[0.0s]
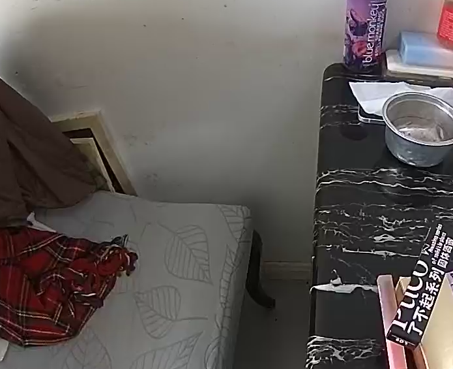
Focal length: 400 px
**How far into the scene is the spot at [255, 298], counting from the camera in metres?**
1.041 metres

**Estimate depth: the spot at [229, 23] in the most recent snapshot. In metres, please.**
0.612 metres

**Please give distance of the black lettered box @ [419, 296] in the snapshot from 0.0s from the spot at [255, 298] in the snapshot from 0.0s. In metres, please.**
0.800 metres

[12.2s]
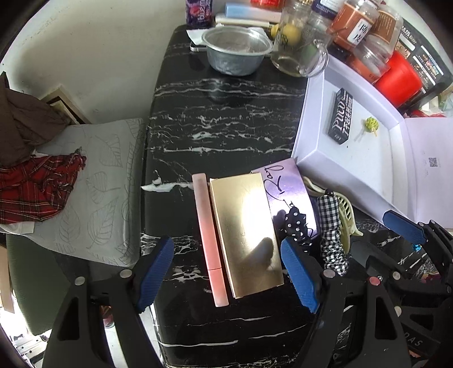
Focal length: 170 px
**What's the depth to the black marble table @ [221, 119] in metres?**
0.196 metres

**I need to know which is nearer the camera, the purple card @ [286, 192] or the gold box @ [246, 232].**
The gold box

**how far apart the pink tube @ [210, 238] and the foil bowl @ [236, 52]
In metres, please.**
0.209 metres

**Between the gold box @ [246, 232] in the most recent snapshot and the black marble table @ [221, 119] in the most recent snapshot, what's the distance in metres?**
0.136 metres

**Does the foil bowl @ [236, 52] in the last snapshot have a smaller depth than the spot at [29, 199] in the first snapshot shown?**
Yes

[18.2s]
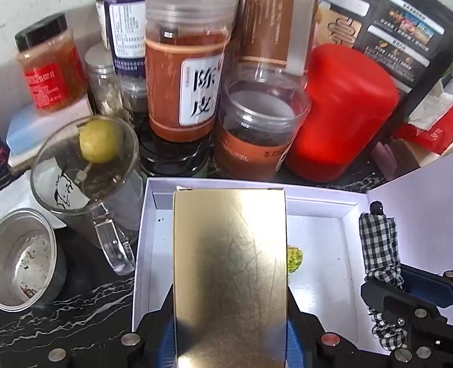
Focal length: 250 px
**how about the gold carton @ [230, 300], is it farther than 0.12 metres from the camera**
No

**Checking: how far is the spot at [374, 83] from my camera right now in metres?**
0.195 metres

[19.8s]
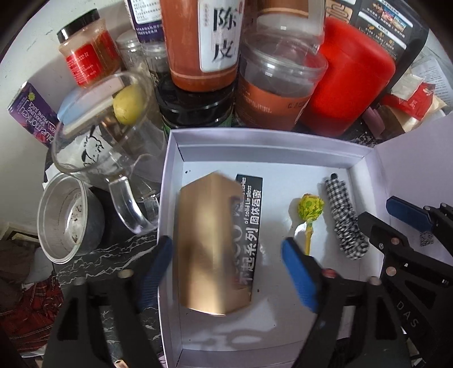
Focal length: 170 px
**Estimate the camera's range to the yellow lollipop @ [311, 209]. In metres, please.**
0.153 metres

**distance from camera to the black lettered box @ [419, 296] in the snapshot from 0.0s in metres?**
0.275 metres

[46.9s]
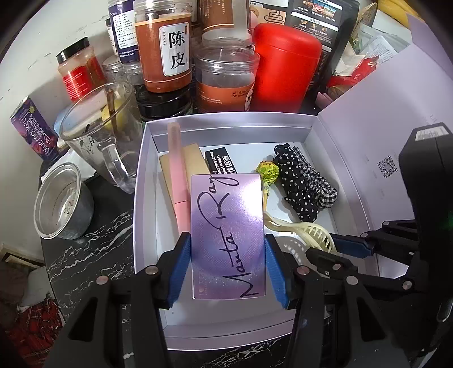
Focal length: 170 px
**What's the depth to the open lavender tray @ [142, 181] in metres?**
0.151 metres

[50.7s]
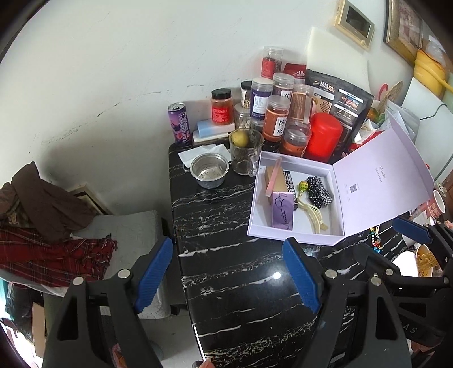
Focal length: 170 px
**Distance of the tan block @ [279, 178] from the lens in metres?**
0.431 metres

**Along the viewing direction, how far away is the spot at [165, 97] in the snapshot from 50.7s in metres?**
0.453 metres

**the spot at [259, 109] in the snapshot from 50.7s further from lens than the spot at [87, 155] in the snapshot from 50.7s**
No

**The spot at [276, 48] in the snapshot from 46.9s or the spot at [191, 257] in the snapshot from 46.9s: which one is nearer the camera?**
The spot at [191, 257] in the snapshot from 46.9s

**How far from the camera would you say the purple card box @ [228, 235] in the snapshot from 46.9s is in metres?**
0.112 metres

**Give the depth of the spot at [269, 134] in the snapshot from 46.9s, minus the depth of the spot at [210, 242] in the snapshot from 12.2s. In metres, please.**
0.068 metres

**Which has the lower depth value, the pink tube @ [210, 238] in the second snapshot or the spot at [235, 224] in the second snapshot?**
The spot at [235, 224] in the second snapshot

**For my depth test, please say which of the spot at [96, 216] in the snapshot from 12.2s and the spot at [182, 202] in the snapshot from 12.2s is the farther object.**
The spot at [96, 216] in the snapshot from 12.2s

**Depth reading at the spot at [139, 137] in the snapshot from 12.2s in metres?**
0.498 metres

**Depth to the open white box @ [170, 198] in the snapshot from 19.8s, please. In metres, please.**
0.138 metres

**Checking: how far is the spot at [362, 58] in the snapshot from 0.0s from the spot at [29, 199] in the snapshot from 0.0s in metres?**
0.613 metres

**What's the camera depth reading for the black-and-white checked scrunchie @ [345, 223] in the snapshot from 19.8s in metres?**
0.151 metres

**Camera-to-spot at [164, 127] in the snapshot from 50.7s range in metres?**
0.535 metres

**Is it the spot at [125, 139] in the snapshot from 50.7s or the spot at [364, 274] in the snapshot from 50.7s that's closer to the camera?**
The spot at [364, 274] in the snapshot from 50.7s

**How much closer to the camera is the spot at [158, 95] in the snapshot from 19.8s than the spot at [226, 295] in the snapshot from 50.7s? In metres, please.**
0.186 metres

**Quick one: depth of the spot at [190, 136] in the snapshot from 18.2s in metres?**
0.210 metres

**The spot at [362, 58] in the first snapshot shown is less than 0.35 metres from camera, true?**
No

